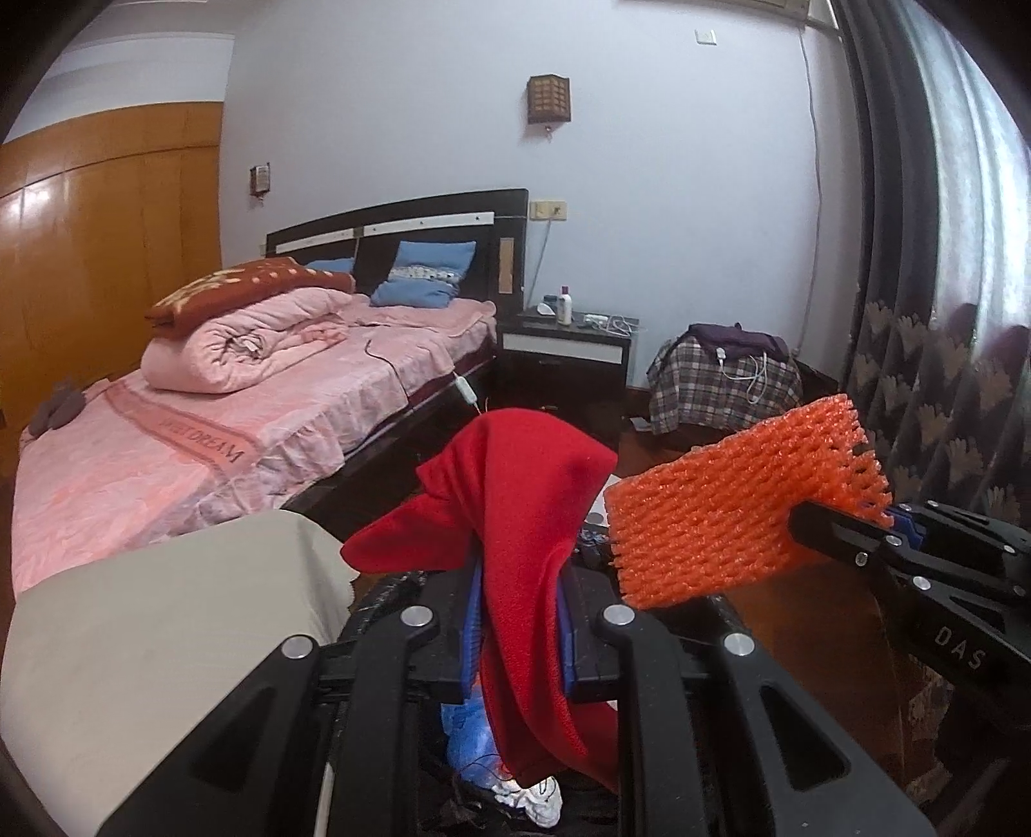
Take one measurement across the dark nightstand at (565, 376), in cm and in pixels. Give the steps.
Real size ~ 49.2 cm
Opposite edges: (498, 369), (626, 384)
Apparent size = sqrt((626 - 498)**2 + (384 - 369)**2) = 129 px
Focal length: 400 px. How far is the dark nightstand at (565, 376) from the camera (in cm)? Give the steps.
Depth = focal length * real size / apparent size = 400 * 49.2 / 129 = 152.6 cm
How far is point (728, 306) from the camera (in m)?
1.414
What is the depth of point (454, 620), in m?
0.079
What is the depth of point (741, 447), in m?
0.150
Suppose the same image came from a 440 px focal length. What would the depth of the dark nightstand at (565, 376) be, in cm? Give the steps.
Depth = focal length * real size / apparent size = 440 * 49.2 / 129 = 167.8 cm
